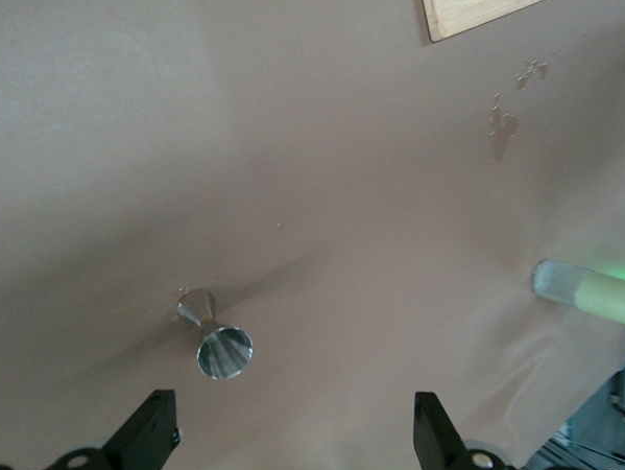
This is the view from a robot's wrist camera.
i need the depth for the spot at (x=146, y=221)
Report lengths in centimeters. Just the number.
40.2
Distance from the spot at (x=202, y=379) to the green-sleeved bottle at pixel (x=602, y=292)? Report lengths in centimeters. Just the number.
62.3
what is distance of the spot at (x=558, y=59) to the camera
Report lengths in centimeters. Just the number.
63.7
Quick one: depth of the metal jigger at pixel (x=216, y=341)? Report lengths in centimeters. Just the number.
35.0
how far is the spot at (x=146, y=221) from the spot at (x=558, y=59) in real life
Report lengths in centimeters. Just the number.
66.2
